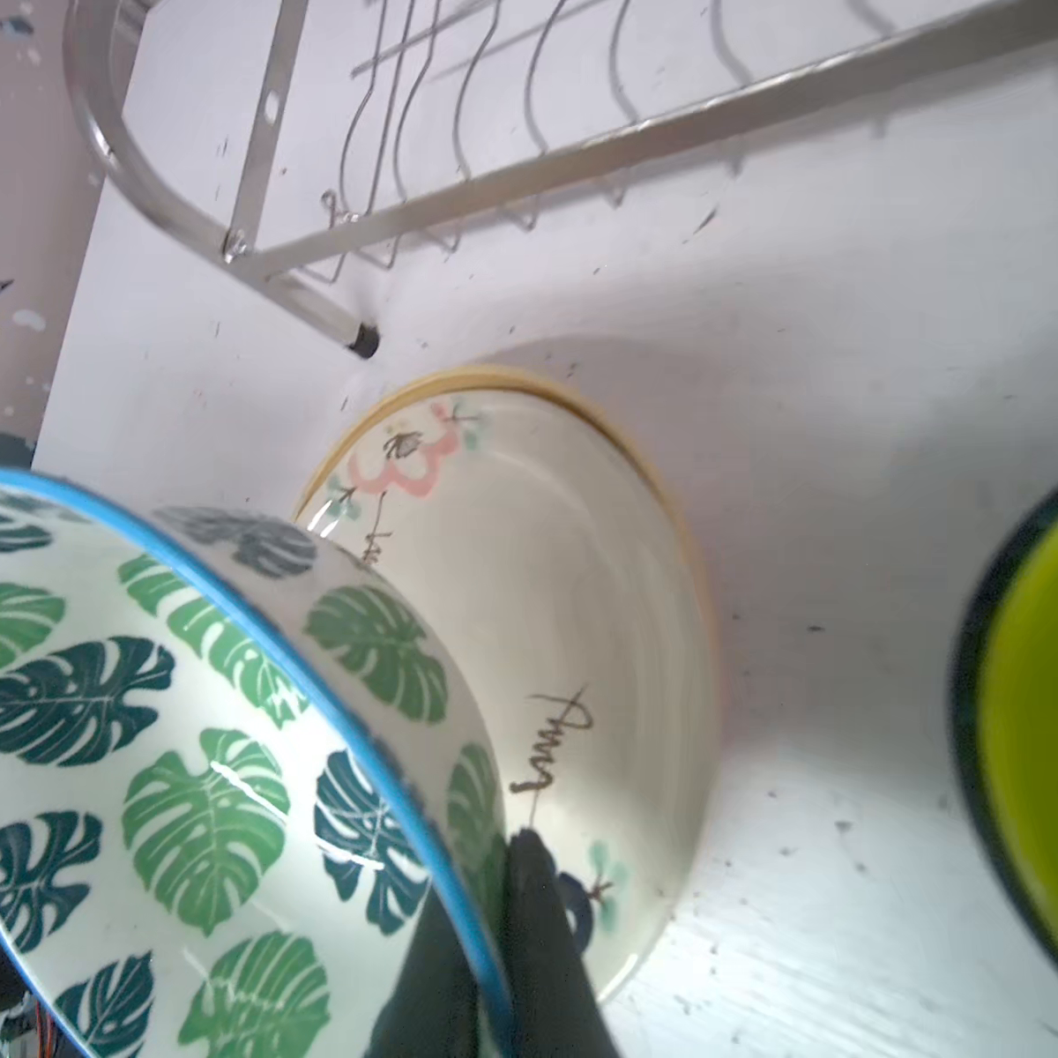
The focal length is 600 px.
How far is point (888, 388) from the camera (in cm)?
17.9
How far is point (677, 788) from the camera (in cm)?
15.1
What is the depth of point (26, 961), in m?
0.118
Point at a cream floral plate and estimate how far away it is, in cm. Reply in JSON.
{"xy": [487, 490], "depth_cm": 21.9}
